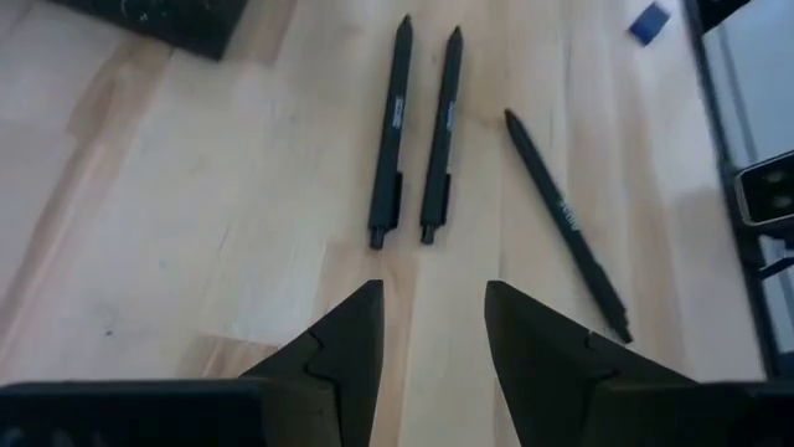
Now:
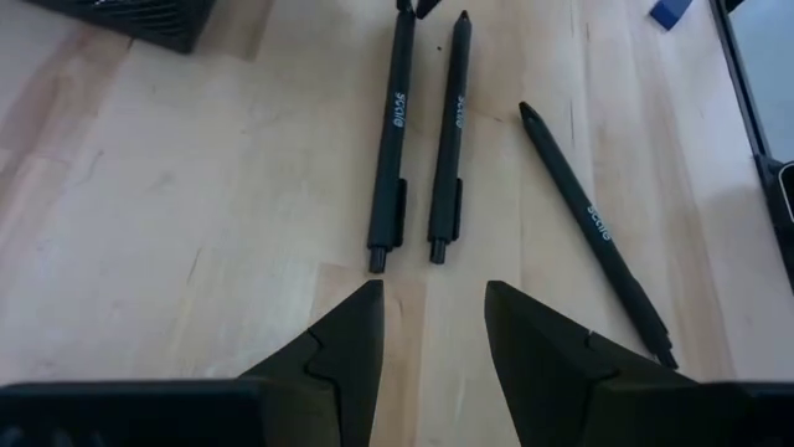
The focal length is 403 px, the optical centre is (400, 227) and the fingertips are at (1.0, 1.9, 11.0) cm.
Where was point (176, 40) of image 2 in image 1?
[209, 48]
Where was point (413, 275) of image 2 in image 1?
[407, 252]
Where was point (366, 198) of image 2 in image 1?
[367, 187]
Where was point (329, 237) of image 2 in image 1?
[335, 219]
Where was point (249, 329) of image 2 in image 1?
[268, 294]
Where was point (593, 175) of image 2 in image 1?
[567, 174]
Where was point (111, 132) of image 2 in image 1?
[156, 126]
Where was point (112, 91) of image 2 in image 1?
[157, 93]
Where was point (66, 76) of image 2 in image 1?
[119, 79]
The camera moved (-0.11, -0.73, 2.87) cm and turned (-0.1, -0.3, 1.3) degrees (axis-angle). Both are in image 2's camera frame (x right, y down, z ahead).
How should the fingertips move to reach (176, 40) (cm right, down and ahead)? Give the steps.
In image 1: (209, 48)
Lens distortion: small
Without the rotation = (209, 48) rotated by (0.1, 0.3, -1.3) degrees = (207, 52)
Shift in x = 207 - 176 = 31 px
Pixels from centre = 207 - 400 = -193 px
Depth = (focal length * move right - pixels from centre * move ahead) / shift = (403 * (-0.11) - (-193) * 2.87) / 31 = (-44.33 - (-553.91)) / 31 = 509.58 / 31 = 16.4 cm
Right of the camera ≈ -9.2 cm
Down from the camera ≈ -7.8 cm
From the fingertips = (right, down, depth) - fingertips = (-9.2, -7.8, 16.4) - (1.0, 1.9, 11.0) = (-10.2, -9.7, 5.4) cm
Would closing now pinch that exact spot? no
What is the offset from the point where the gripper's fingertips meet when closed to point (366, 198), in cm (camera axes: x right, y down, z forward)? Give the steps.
In image 1: (367, 187)
Lens distortion: small
Without the rotation = (367, 187) rotated by (0.1, 0.3, -1.3) degrees = (368, 187)
Shift in y = 187 - 198 = -11 px
Pixels from centre = 187 - 227 = -40 px
Depth = (focal length * move down - pixels from centre * move ahead) / shift = (403 * (-0.73) - (-40) * 2.87) / (-11) = (-294.19 - (-114.8)) / (-11) = -179.39 / (-11) = 16.3 cm
Right of the camera = (x - centre x) * depth / focal length = (366 - 400) * 16.3 / 403 = -1.4 cm
Down from the camera = (y - centre y) * depth / focal length = (198 - 227) * 16.3 / 403 = -1.2 cm
From the fingertips = (right, down, depth) - fingertips = (-1.4, -1.2, 16.3) - (1.0, 1.9, 11.0) = (-2.4, -3.1, 5.3) cm
Would closing now pinch that exact spot? no
